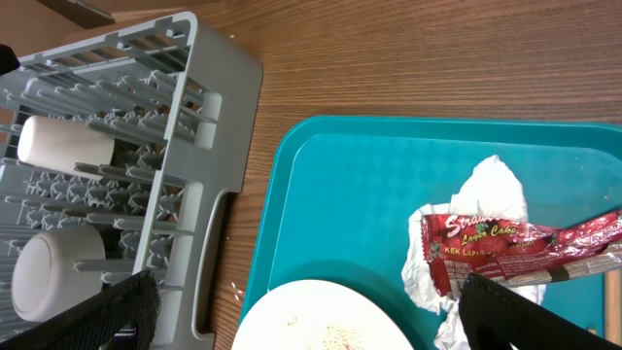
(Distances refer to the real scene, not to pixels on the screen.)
[request] How far is the point at x=487, y=34 to the point at x=193, y=122? Roughly is fine.
[reply] 28 cm or so.
[request] Which object lies further away from the lens, the point at x=229, y=152 or the point at x=490, y=264?
[reply] I'd go with the point at x=229, y=152.
[request] How far away does the point at x=487, y=34 sit from the point where this was shot? Roughly is fine.
[reply] 27 cm from the camera.
[request] Tell me the distance between the camera and the point at x=135, y=279. Roughly is fine.
[reply] 8 cm or so.
[request] Distance of the point at x=490, y=264 relative to the point at x=229, y=152? Roughly is fine.
[reply] About 26 cm.
[request] Straight-line distance, the point at x=135, y=279 to the point at x=104, y=65? Roughly is fine.
[reply] Close to 48 cm.
[request] I want the one farther from the camera, the point at x=104, y=65 or the point at x=193, y=122.
[reply] The point at x=104, y=65 is more distant.
